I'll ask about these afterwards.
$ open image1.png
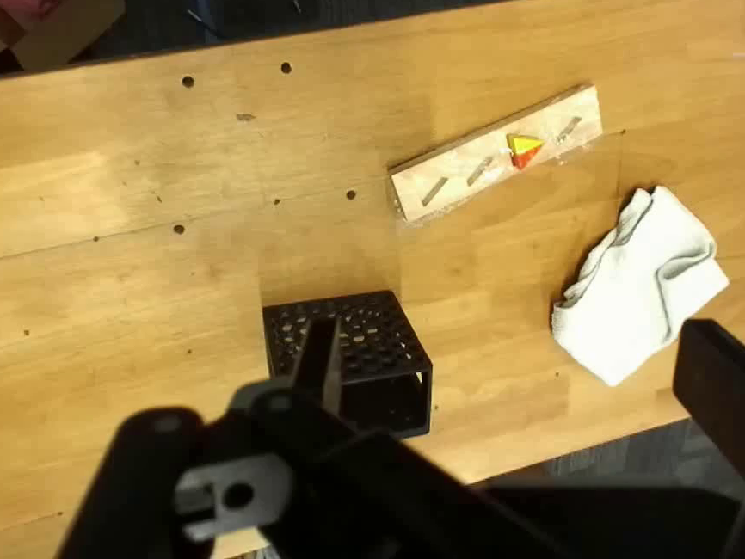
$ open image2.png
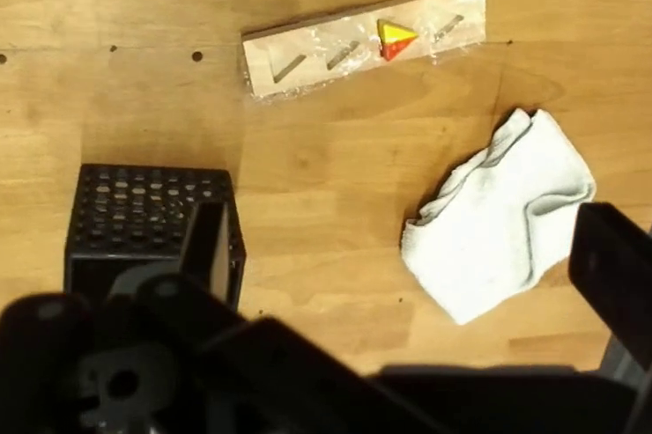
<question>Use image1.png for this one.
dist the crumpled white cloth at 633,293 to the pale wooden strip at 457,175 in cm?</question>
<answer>28.5 cm</answer>
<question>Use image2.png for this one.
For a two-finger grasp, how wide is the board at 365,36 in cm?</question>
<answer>5.4 cm</answer>
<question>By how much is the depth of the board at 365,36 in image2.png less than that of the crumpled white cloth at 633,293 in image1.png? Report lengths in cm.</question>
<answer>18.2 cm</answer>
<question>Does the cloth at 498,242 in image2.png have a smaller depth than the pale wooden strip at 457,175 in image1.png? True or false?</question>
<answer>false</answer>
